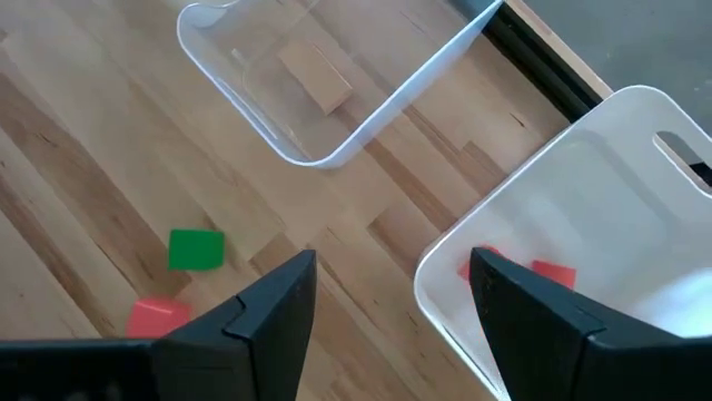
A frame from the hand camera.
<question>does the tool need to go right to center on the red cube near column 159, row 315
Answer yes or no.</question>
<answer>no</answer>
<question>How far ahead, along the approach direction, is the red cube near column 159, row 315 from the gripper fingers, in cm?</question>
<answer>Estimated 12.5 cm.</answer>
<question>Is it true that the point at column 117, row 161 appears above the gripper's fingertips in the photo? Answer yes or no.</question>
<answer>Yes.</answer>
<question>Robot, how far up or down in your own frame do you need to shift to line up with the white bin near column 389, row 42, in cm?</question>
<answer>Roughly 7.4 cm up.</answer>
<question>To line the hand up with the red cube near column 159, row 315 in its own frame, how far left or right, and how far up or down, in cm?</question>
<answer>It's 16.2 cm to the left and 11.9 cm down.</answer>
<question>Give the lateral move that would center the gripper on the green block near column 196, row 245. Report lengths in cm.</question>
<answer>13.5 cm to the left.</answer>
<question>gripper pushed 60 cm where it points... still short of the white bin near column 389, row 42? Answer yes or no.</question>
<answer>no</answer>
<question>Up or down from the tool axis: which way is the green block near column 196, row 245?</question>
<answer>Go down.</answer>
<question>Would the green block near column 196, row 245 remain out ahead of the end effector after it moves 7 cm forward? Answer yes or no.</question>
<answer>yes</answer>
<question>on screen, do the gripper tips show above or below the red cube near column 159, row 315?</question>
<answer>The gripper tips appear above the red cube near column 159, row 315 in the image.</answer>
